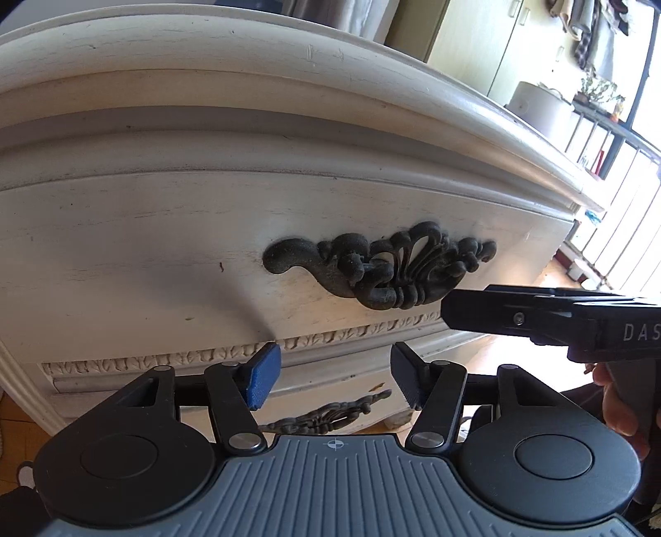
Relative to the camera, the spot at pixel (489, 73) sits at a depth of 87 cm.
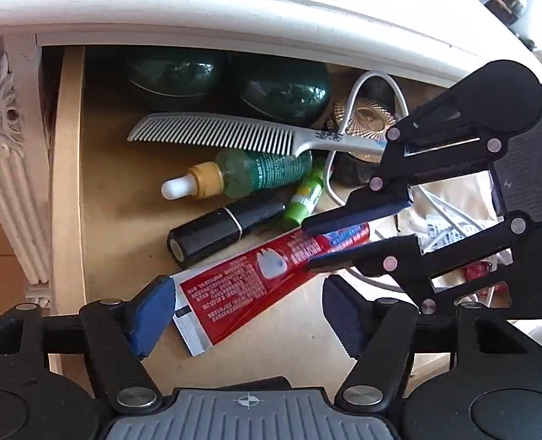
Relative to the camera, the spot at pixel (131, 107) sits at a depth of 24 cm.
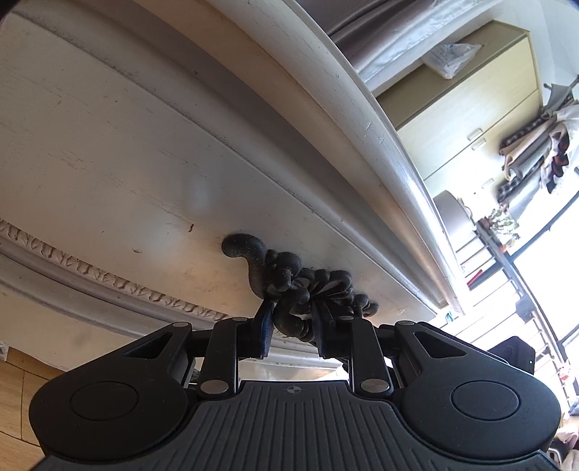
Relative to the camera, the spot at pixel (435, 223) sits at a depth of 16 cm.
